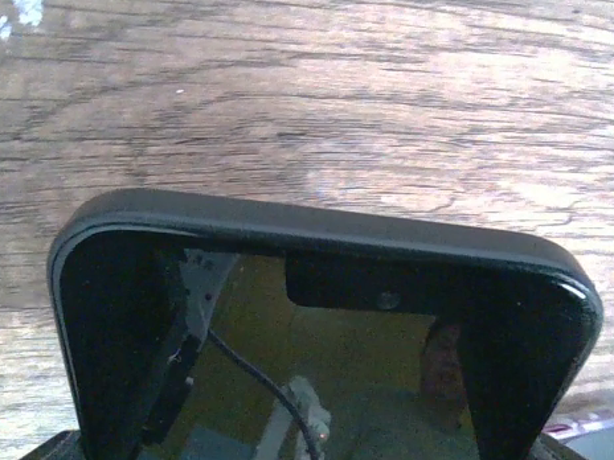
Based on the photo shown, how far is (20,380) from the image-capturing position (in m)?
0.126

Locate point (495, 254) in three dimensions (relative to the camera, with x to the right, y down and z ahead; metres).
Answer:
(0.024, 0.003, 0.065)

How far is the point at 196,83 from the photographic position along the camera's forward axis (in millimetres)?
131

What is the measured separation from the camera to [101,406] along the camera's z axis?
0.082 meters

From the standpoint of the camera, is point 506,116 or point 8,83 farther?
point 506,116

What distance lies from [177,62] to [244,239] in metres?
0.079

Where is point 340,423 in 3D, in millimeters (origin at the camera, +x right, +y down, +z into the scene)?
(6, 32, 84)

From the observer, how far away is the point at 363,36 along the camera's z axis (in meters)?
0.143

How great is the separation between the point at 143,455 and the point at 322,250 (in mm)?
53

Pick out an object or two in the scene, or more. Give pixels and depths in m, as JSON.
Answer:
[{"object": "phone", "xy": [314, 385], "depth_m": 0.081}]

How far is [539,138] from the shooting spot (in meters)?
0.164

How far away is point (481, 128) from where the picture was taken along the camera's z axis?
0.517 feet

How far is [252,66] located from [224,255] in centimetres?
8.0

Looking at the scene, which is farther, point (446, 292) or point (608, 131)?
point (608, 131)

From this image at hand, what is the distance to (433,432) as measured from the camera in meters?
0.083

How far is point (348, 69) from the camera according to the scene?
14.3 centimetres

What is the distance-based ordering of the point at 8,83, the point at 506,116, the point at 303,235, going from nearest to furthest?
1. the point at 303,235
2. the point at 8,83
3. the point at 506,116

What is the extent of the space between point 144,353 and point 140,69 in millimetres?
77
